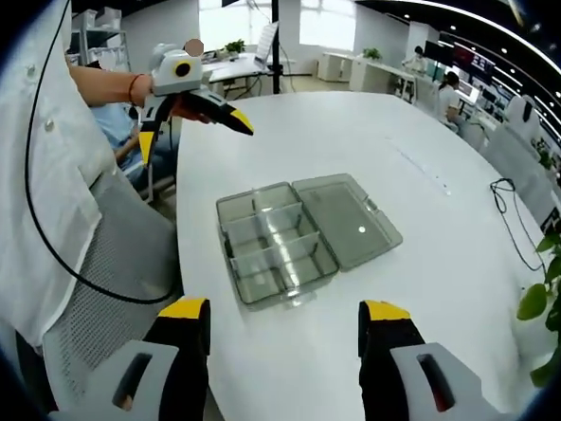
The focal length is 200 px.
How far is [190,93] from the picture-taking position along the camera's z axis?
0.22 meters

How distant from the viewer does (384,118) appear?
2.100 ft

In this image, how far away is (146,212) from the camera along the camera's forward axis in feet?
0.85

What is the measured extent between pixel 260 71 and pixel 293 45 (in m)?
4.57

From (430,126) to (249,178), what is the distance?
0.86 metres

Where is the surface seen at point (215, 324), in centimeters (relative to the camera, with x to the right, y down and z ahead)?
(-8.1, 14.0, 20.9)

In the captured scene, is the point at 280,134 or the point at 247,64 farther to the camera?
the point at 247,64

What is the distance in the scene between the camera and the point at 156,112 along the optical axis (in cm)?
19.4

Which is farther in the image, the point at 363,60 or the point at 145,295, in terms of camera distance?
the point at 363,60

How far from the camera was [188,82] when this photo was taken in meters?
0.21

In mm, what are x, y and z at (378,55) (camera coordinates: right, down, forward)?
(2033, -3279, 2896)

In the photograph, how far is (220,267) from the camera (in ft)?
0.86

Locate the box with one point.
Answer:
(270,242)

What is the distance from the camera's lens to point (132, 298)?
0.542ft

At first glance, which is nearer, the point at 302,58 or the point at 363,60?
the point at 363,60

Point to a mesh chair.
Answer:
[102,333]

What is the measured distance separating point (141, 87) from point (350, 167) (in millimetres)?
435

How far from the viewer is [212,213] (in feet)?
1.08

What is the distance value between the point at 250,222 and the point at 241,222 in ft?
0.04
